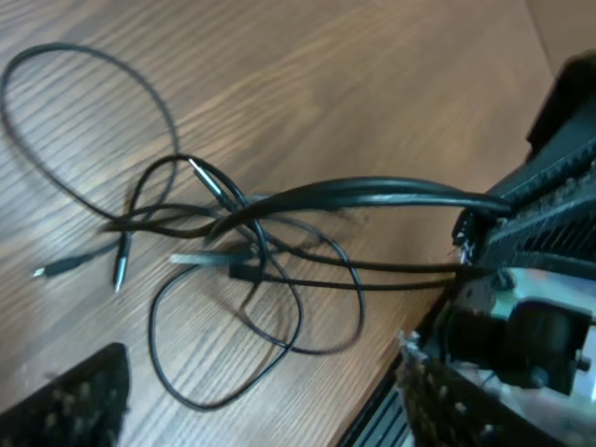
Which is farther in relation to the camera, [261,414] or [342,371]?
[342,371]

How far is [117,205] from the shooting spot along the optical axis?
0.318 metres

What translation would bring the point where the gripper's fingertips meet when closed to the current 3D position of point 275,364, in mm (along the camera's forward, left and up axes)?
(304, 16, -106)

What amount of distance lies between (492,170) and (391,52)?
0.261 meters

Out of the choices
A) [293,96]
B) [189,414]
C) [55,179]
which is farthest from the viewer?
[293,96]

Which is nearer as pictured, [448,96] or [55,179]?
[55,179]

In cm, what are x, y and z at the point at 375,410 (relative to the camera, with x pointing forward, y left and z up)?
(45.4, -8.6, -20.9)

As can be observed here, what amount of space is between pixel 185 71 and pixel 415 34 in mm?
343

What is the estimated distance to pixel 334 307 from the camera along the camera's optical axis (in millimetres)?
447

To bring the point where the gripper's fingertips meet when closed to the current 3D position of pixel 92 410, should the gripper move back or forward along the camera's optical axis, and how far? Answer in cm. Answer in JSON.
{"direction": "back", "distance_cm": 2.1}

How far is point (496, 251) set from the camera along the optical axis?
0.147 meters

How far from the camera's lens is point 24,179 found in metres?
0.281

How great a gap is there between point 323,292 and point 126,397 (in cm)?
35.5

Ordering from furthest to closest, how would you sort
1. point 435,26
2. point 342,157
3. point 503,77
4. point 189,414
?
point 503,77, point 435,26, point 342,157, point 189,414

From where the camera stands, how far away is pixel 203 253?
0.360 meters

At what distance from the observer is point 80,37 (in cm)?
30.7

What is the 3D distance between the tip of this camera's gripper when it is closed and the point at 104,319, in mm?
262

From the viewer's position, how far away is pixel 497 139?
2.160 feet

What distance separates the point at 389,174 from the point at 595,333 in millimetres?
263

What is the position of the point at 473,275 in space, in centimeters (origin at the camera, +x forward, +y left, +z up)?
(57.9, -24.5, -7.2)

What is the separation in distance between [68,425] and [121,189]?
0.928 feet

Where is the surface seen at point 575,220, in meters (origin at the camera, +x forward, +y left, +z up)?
(0.158, -0.105, 0.001)

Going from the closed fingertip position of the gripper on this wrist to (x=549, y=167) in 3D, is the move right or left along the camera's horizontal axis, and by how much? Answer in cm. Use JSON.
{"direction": "right", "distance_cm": 9.4}

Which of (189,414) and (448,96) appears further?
(448,96)

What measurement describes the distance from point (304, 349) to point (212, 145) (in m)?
0.227

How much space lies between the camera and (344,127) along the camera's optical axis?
0.467 meters

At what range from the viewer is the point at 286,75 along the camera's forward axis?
1.387ft
